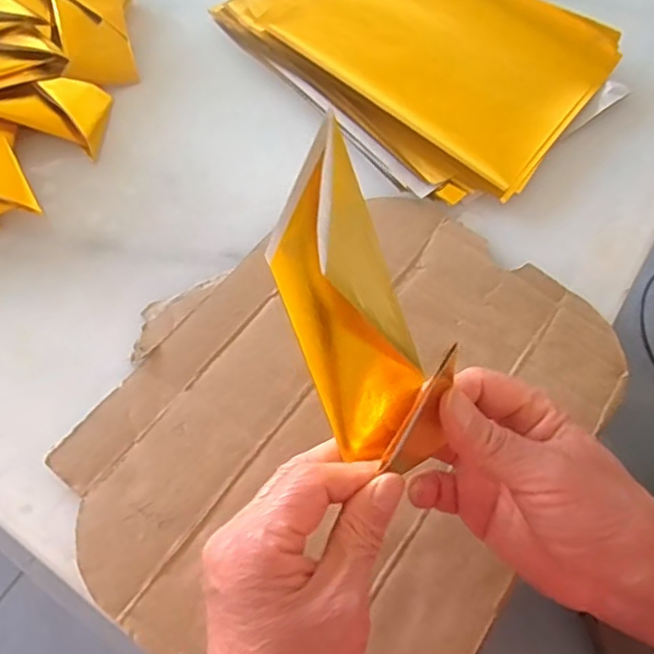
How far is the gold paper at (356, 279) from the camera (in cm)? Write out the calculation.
Opposite edges: (312, 144), (431, 456)
True size ~ 15.2 cm
Size in the image = sqrt((431 - 312)**2 + (456 - 144)**2) = 334 px
Focal length ~ 640 px
Distance from the camera = focal length * true size / size in the image = 640 * 15.2 / 334 = 29.1 cm
